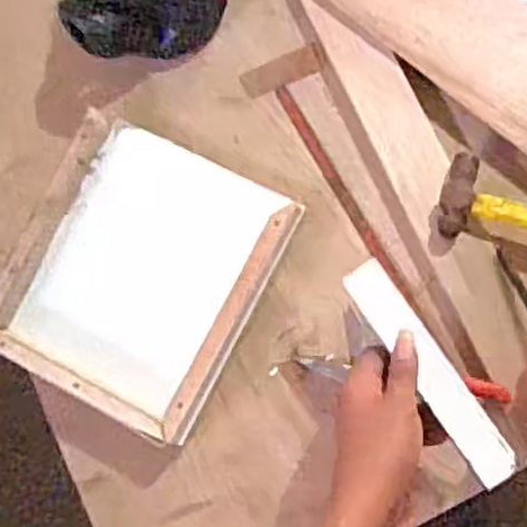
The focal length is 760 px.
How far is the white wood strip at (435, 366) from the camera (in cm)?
57.8
